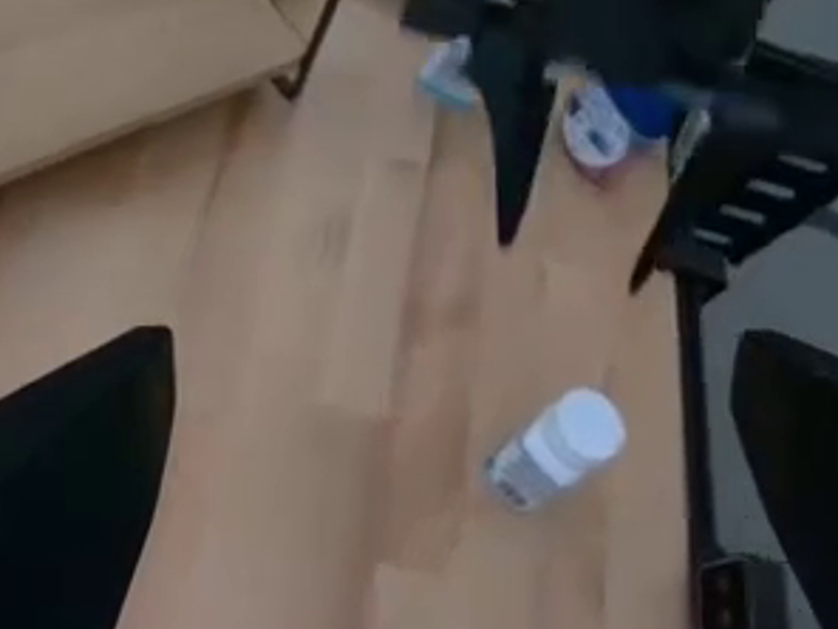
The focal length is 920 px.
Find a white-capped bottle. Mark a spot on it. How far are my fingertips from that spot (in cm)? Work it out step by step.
Where the fingertips would meet: at (473, 382), depth ≈ 11.0 cm
White-capped bottle: at (573, 437), depth ≈ 47.7 cm
Ahead = object depth − fingertip depth = 47.7 − 11.0 = 36.7 cm
Right of the fingertips ≈ 8.6 cm
Down from the fingertips ≈ 9.3 cm
Straight-line distance = √(ahead² + right² + down²) = √(36.7² + 8.6² + 9.3²) = 38.8 cm
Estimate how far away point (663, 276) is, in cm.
66.8
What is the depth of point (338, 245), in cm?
58.8
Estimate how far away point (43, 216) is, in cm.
53.2
